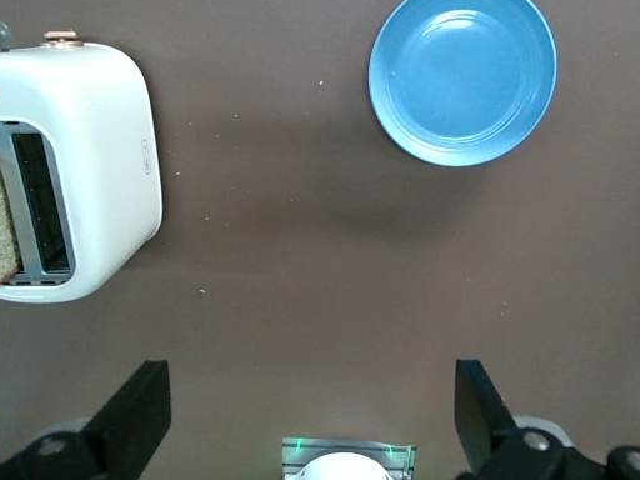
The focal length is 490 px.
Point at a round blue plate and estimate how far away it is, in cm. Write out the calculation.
Position in the image: (464, 63)
Edges: (369, 71), (555, 71)
Span in the image = 555 - 369 = 186 px
Real span ≈ 19.6 cm
Depth = focal length · real span / span in the image = 490 · 19.6 / 186 = 51.6 cm
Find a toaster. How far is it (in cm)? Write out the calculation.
Position in the image: (61, 111)
Edges: (23, 48), (89, 292)
Span in the image = √((89 - 23)² + (292 - 48)²) = 253 px
Real span ≈ 21.7 cm
Depth = focal length · real span / span in the image = 490 · 21.7 / 253 = 42.0 cm
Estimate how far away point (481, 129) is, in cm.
54.3
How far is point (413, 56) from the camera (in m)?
0.522
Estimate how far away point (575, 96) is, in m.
0.541
